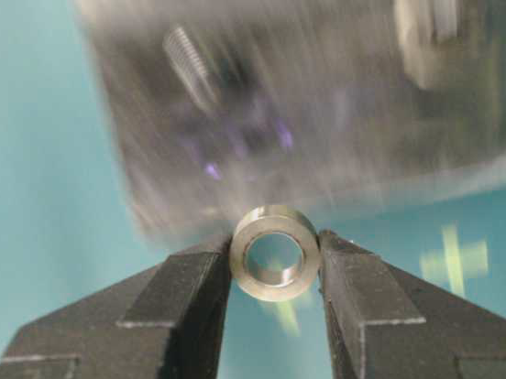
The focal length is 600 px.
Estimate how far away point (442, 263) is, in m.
0.248
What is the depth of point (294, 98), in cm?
21.2
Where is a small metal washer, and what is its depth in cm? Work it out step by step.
Pixel: (273, 286)
Endpoints: (275, 205), (275, 301)
Apparent size = 301 − 205 = 96 px
True size ≈ 2.7 cm
Distance = focal length × true size / apparent size = 600 × 2.7 / 96 = 16.9 cm
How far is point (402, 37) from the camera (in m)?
0.206
